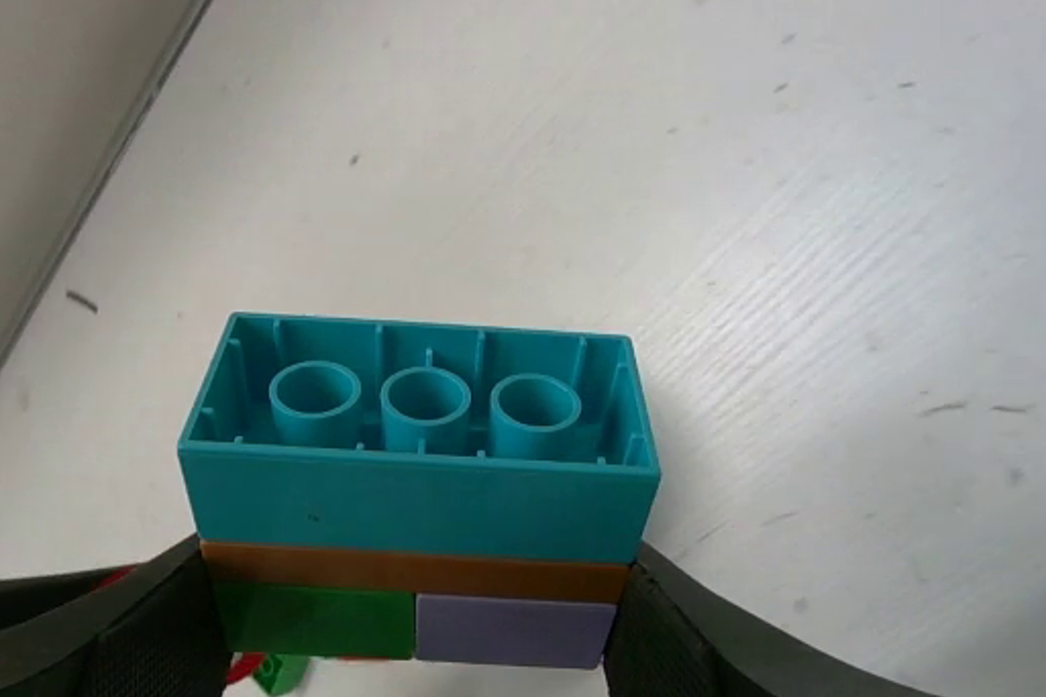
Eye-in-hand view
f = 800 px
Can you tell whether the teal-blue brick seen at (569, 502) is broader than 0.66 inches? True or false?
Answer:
True
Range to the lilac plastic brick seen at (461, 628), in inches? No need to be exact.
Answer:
The lilac plastic brick seen at (461, 628) sits about 5 inches away.
